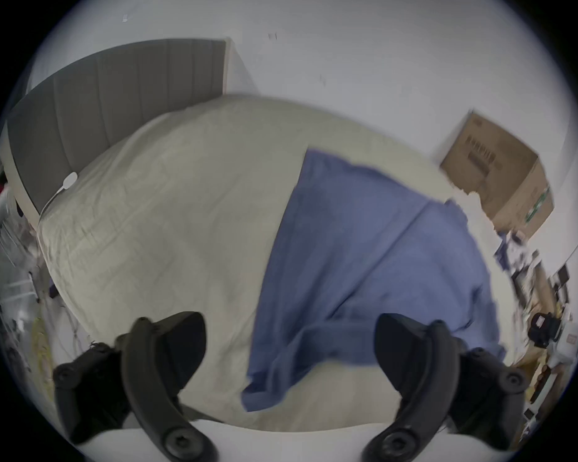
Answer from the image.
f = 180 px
Tell me which of the spot at pixel (365, 165) and the spot at pixel (366, 117) is more distant from the lens. Tell me briefly.
The spot at pixel (366, 117) lies farther out.
What's the straight distance from the spot at pixel (317, 255) over to the spot at pixel (365, 165) in cm? Tell me briefly.
It's about 33.1 cm.
Work out how far the spot at pixel (317, 255) is from the camera's viewpoint. In cm, please. Tell me briefly.
Looks like 23.4 cm.
